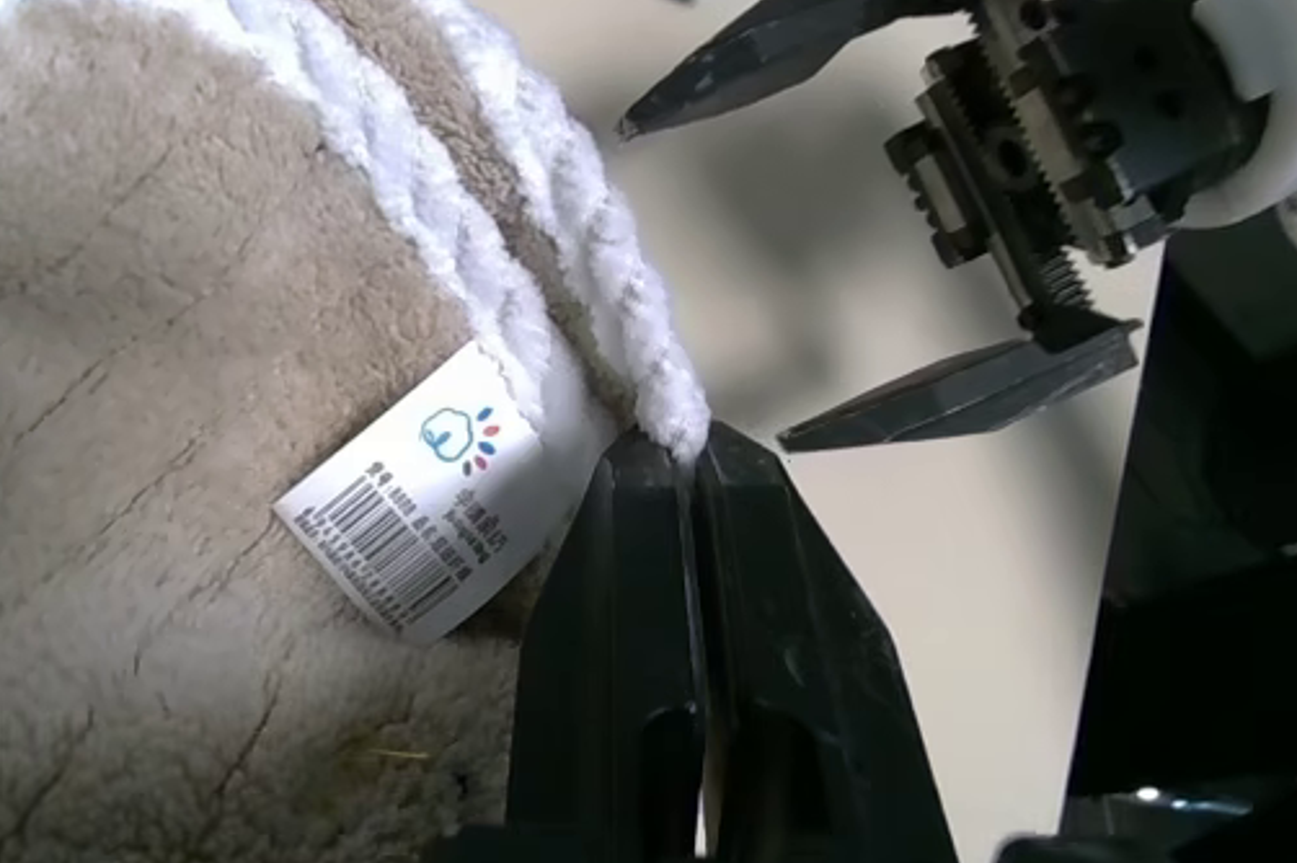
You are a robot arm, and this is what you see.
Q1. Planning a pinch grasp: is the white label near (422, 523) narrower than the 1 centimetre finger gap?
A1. no

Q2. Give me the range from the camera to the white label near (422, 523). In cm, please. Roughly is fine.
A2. Its depth is about 13 centimetres.

